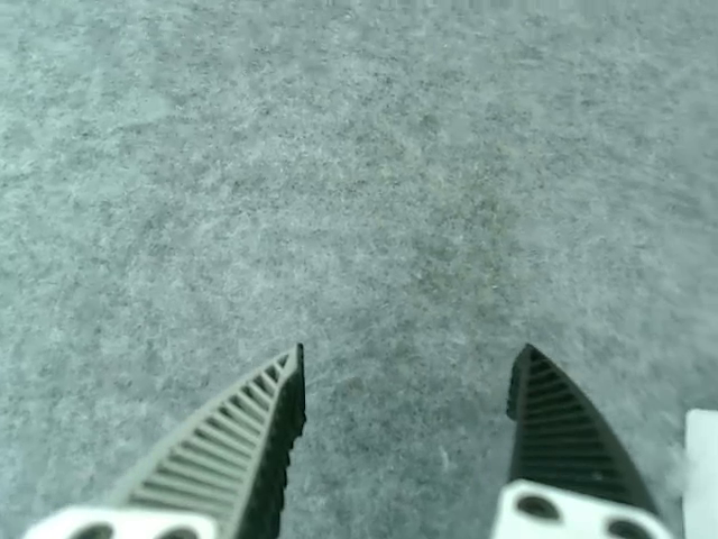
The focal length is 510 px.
In the comparison between the spot at [302, 240] and the spot at [117, 438], the closer to the camera is the spot at [117, 438].
Of the spot at [352, 350] and the spot at [578, 113], the one farther from the camera is the spot at [578, 113].
By my estimate, the spot at [193, 148] is 21cm from the camera.
The spot at [508, 218] is at a depth of 21cm.
Seen from the camera, the spot at [641, 431] lies at a depth of 19cm.
